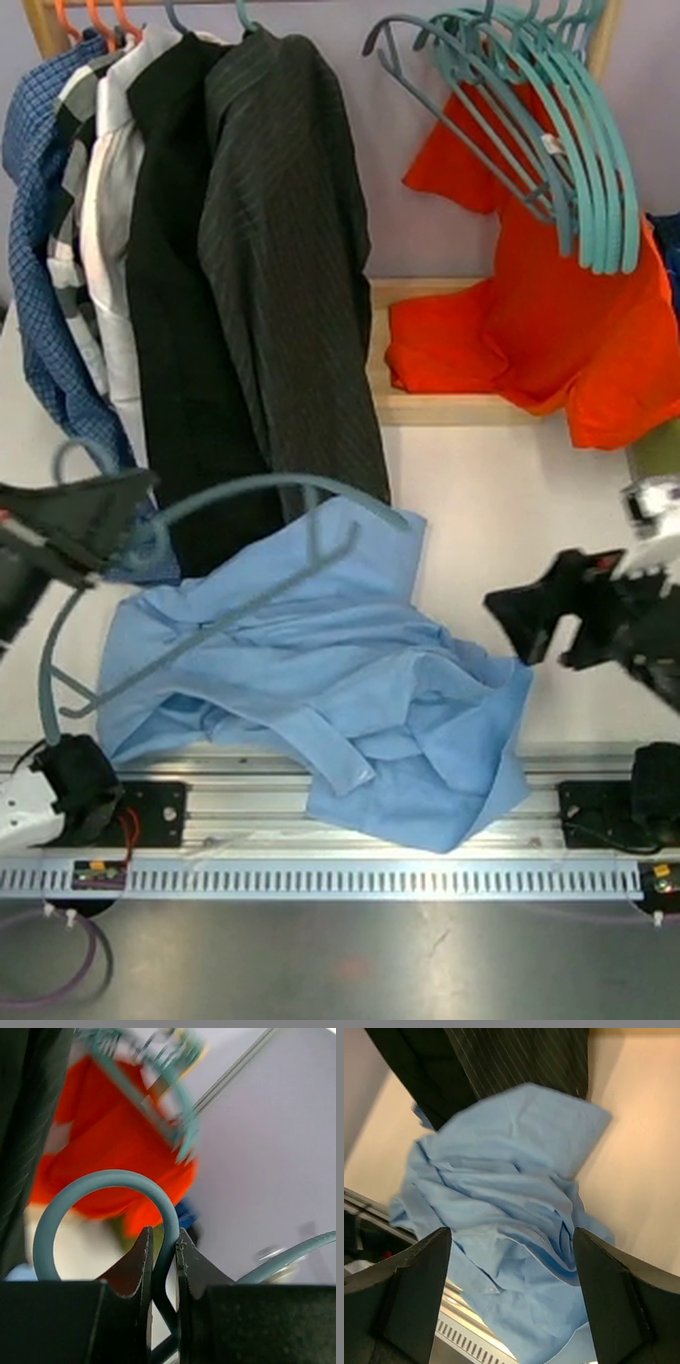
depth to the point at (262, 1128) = 93.3 cm
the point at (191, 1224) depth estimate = 92.8 cm
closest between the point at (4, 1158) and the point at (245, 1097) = the point at (4, 1158)
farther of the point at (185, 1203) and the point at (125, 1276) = the point at (185, 1203)
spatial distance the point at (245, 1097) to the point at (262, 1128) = 13.9 cm
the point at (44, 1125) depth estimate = 32.3 cm
